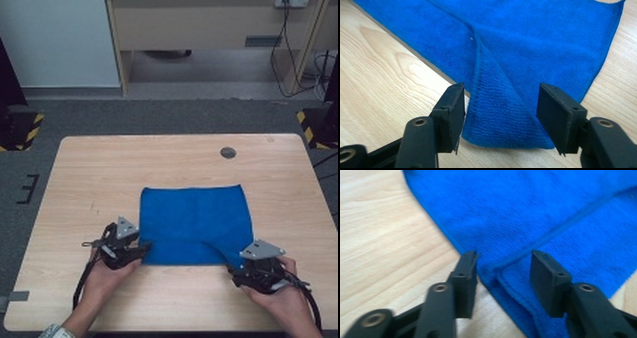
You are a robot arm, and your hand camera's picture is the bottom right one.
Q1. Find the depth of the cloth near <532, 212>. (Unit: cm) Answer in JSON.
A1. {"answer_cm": 15.4}

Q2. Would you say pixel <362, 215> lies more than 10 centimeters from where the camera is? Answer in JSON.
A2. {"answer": true}

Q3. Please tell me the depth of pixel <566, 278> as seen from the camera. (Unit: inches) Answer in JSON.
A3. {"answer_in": 2.7}

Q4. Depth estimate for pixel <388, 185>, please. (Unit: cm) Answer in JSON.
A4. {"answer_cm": 17.2}

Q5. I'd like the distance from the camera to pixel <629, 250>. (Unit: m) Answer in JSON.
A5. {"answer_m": 0.133}

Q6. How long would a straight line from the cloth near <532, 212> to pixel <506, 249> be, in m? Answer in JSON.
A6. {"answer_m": 0.053}

